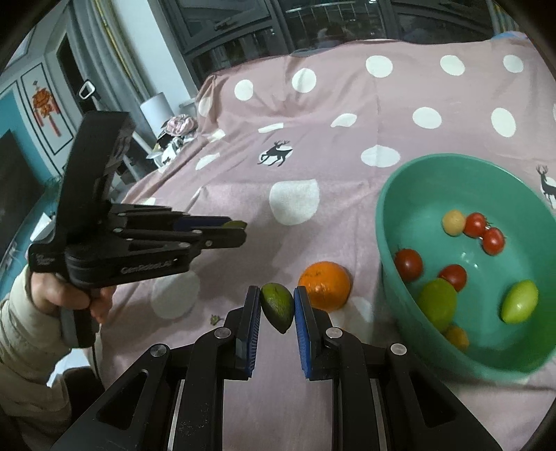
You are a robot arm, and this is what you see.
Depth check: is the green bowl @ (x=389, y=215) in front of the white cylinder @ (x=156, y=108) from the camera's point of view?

yes

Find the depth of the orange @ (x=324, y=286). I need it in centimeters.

It's roughly 15.6 cm from the lens.

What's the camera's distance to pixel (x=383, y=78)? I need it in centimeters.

The depth is 36.1 cm.

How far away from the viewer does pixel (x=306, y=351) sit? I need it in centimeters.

Maybe 7.2 cm.

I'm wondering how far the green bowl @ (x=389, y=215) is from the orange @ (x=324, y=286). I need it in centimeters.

Estimated: 7.5 cm.

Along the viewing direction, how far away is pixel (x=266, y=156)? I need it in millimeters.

About 411 mm from the camera.

